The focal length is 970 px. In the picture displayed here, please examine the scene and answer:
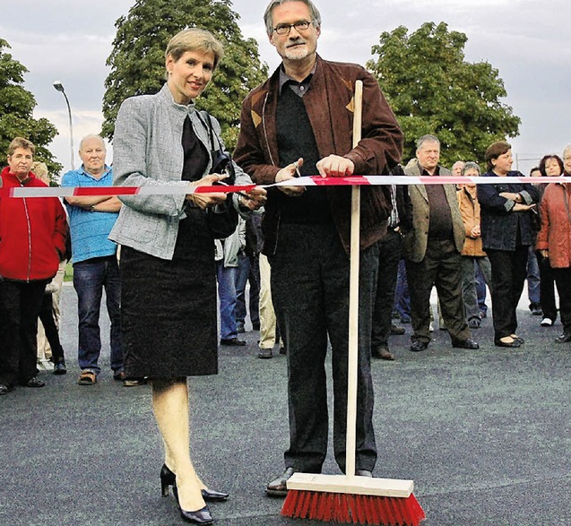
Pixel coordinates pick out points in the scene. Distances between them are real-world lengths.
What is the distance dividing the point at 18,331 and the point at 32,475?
334 cm

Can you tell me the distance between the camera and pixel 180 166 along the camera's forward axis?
461 cm

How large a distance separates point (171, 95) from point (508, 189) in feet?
22.9

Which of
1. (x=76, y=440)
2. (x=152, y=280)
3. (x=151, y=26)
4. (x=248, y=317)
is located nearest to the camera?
(x=152, y=280)

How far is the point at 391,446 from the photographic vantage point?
5.81m

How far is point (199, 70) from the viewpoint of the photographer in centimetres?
458

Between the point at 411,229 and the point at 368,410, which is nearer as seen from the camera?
the point at 368,410

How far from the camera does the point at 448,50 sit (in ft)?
161

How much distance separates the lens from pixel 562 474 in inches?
200

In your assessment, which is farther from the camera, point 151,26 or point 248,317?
point 151,26

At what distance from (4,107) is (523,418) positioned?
46514mm

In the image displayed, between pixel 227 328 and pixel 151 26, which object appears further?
pixel 151 26

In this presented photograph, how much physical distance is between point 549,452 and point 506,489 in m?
0.90

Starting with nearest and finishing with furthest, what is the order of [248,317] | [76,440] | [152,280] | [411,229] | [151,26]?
[152,280]
[76,440]
[411,229]
[248,317]
[151,26]

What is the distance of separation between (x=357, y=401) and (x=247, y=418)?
6.96 ft

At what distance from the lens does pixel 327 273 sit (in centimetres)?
473

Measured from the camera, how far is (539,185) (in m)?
12.0

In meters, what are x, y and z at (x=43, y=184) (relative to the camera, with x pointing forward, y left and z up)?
(9.05, 2.27, 0.74)

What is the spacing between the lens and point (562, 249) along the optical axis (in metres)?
11.0

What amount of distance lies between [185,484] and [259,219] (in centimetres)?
632

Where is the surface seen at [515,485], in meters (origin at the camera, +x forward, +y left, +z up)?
(4.90, -1.17, -1.13)

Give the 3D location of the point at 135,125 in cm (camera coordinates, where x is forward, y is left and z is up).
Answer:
(455, 71, 65)

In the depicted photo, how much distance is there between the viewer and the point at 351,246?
178 inches
